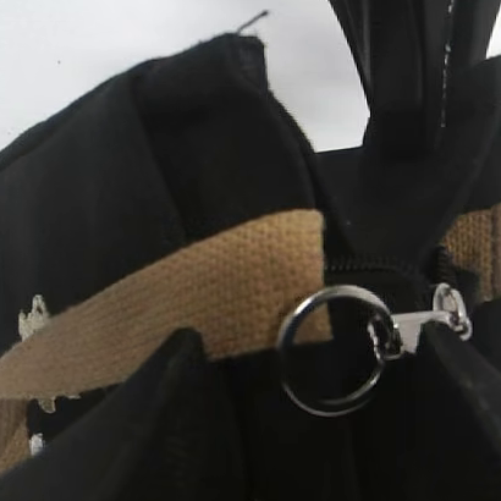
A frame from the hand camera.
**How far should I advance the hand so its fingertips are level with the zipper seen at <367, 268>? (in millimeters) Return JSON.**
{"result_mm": 10}

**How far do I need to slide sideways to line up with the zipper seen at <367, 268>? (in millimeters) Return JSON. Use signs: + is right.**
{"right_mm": 11}

